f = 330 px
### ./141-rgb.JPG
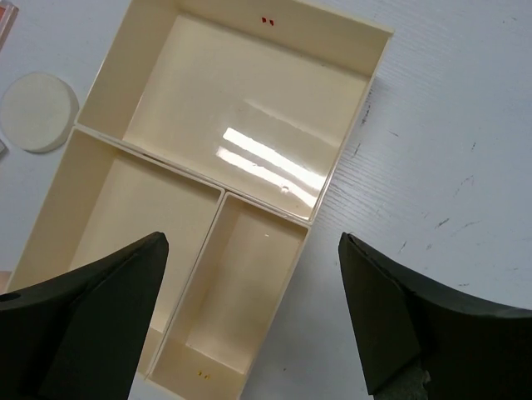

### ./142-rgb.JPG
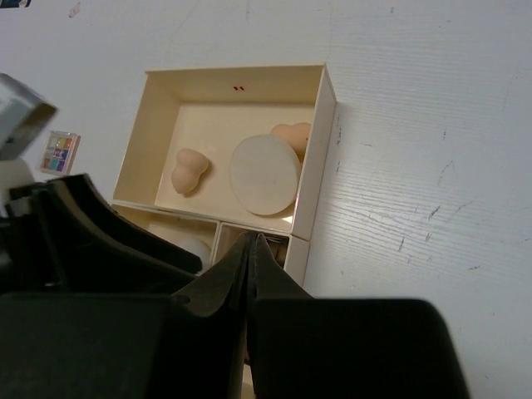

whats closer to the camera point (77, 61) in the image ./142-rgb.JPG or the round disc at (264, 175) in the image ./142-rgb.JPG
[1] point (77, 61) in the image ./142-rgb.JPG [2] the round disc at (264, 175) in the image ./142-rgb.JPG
2

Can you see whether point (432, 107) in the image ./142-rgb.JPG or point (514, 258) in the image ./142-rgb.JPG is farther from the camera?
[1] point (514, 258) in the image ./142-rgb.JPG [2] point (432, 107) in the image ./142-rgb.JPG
2

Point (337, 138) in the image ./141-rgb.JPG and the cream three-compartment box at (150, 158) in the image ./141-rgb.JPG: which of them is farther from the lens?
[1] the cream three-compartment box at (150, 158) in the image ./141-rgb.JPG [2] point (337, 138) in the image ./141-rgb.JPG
2

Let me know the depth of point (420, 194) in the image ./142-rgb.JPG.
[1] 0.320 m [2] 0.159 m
1

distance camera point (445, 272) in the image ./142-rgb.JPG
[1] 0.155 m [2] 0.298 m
2

